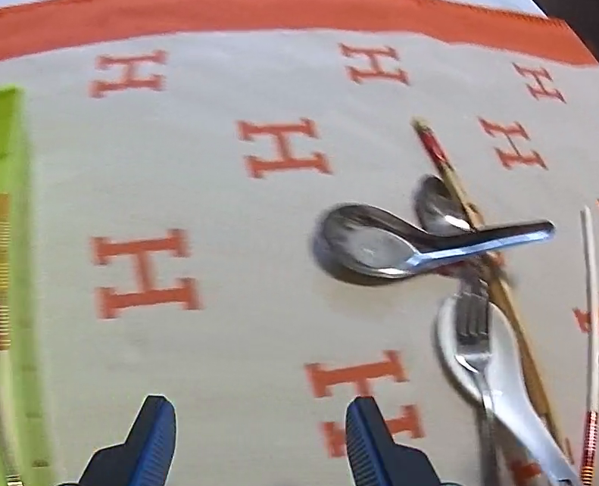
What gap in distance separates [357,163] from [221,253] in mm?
101

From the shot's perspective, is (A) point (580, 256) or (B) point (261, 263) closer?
(B) point (261, 263)

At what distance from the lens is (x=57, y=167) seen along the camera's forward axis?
0.237 m

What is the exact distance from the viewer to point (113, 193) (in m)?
0.235

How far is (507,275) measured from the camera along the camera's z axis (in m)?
0.252

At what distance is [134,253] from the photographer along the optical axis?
0.721 ft

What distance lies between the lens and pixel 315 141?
0.905 feet

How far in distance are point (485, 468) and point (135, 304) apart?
0.611 feet

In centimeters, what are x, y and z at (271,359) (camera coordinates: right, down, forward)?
(-1.2, 5.2, 20.6)

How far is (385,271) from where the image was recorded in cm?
23.1

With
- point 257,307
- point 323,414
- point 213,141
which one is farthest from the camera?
point 213,141

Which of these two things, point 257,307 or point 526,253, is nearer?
point 257,307

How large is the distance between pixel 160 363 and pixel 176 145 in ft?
0.416

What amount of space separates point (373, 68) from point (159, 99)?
0.509 feet

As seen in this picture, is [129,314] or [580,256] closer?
[129,314]

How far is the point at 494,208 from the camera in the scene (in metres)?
0.277

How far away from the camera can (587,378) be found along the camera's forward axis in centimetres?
22.9

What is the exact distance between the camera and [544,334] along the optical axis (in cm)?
23.8

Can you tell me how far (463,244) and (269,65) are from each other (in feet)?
0.578

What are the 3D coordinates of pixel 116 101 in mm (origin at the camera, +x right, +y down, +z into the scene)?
(-113, -91, 268)

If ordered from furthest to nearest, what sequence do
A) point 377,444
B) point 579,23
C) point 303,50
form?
point 579,23, point 303,50, point 377,444

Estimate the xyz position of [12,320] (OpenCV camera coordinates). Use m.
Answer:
(-0.109, 0.028, 0.151)

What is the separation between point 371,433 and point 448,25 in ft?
1.301
